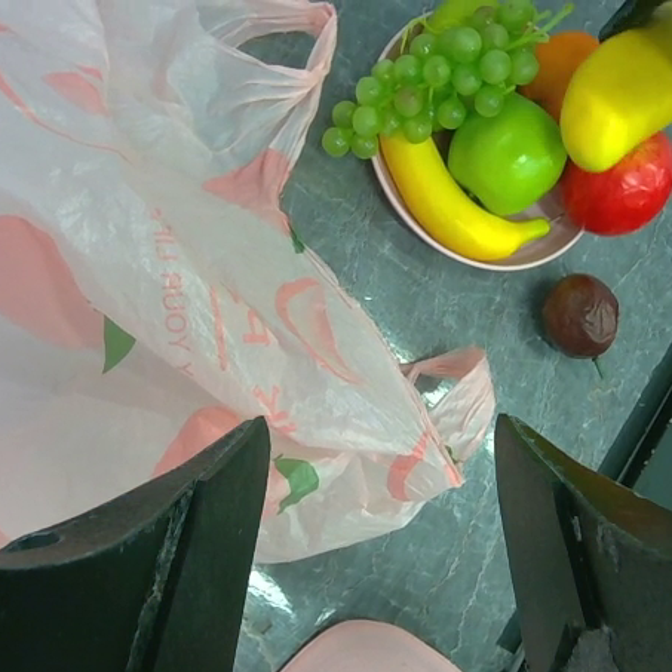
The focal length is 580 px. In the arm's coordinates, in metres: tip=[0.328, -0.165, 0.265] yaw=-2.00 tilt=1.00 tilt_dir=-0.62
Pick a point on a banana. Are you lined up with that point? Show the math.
Banana: pixel (453, 218)
Spot straight below the gripper: (319, 424)
Offset right in the picture ≈ 0.109 m
Offset up in the picture ≈ 0.136 m
Picture right, in the arm's axes = (cos(yaw), sin(yaw)) = (cos(-2.00), sin(-2.00)) = (-0.416, -0.909)
Picture up, in the arm's axes = (-sin(yaw), cos(yaw)) = (0.909, -0.416)
Move = offset right · picture right + offset up · picture up = 0.109 · (-0.416, -0.909) + 0.136 · (0.909, -0.416) = (0.078, -0.156) m
New position = tip + move = (0.328, -0.165) + (0.078, -0.156) = (0.406, -0.321) m
Distance to move = √(0.078² + (-0.156)²) = 0.174 m
Lined up (within 0.02 m)? 0.174 ≥ 0.02, so no
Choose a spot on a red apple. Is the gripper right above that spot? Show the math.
Red apple: pixel (613, 201)
Spot straight below the gripper: (319, 424)
Offset right in the picture ≈ 0.212 m
Offset up in the picture ≈ 0.145 m
Picture right, in the arm's axes = (cos(yaw), sin(yaw)) = (cos(-2.00), sin(-2.00)) = (-0.416, -0.909)
Picture up, in the arm's axes = (-sin(yaw), cos(yaw)) = (0.909, -0.416)
Move = offset right · picture right + offset up · picture up = 0.212 · (-0.416, -0.909) + 0.145 · (0.909, -0.416) = (0.044, -0.253) m
New position = tip + move = (0.328, -0.165) + (0.044, -0.253) = (0.372, -0.418) m
Distance to move = √(0.044² + (-0.253)²) = 0.257 m
Lined up (within 0.02 m)? 0.257 ≥ 0.02, so no
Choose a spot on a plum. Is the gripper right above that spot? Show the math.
Plum: pixel (580, 307)
Spot straight below the gripper: (319, 424)
Offset right in the picture ≈ 0.206 m
Offset up in the picture ≈ 0.078 m
Picture right, in the arm's axes = (cos(yaw), sin(yaw)) = (cos(-2.00), sin(-2.00)) = (-0.416, -0.909)
Picture up, in the arm's axes = (-sin(yaw), cos(yaw)) = (0.909, -0.416)
Move = offset right · picture right + offset up · picture up = 0.206 · (-0.416, -0.909) + 0.078 · (0.909, -0.416) = (-0.015, -0.220) m
New position = tip + move = (0.328, -0.165) + (-0.015, -0.220) = (0.313, -0.385) m
Distance to move = √((-0.015)² + (-0.220)²) = 0.221 m
Lined up (within 0.02 m)? 0.221 ≥ 0.02, so no
